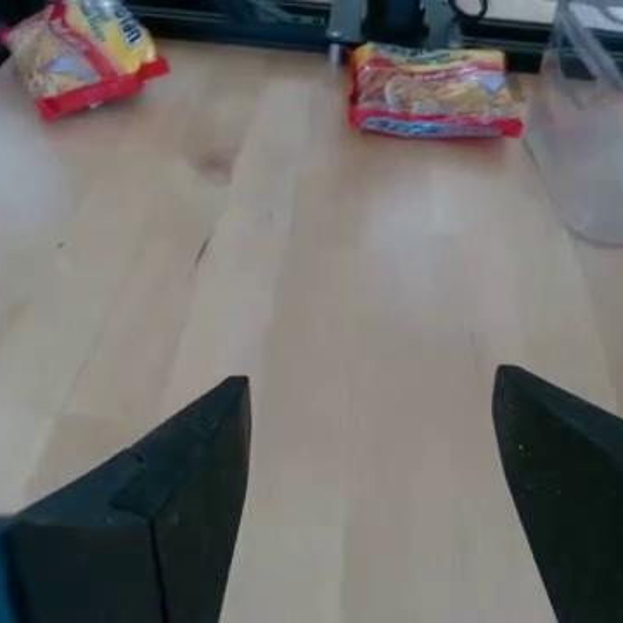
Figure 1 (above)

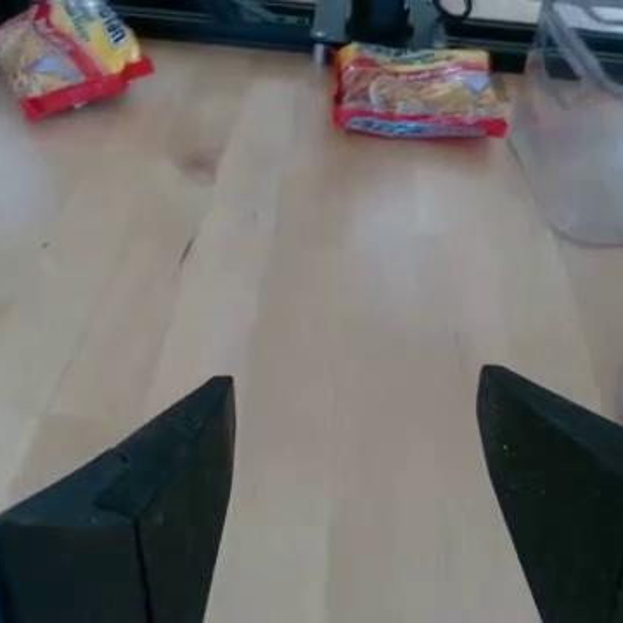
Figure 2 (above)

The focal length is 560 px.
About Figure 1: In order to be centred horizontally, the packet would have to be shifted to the left.
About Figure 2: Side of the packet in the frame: right.
